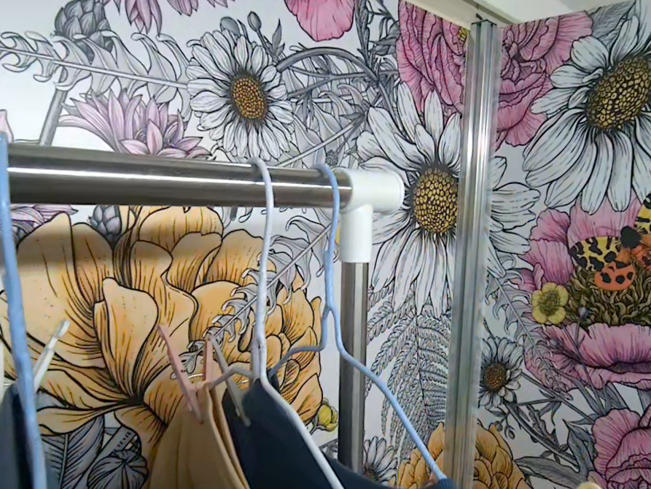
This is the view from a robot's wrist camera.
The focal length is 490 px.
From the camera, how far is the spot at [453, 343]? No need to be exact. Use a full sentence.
The range from the camera to the spot at [453, 343] is 794 millimetres.
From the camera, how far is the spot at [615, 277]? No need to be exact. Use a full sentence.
The range from the camera to the spot at [615, 277] is 621 millimetres.
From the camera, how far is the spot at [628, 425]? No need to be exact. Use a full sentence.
The range from the camera to the spot at [628, 425] is 610 millimetres.
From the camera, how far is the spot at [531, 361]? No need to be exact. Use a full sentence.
The range from the camera to the spot at [531, 361] is 721 millimetres.
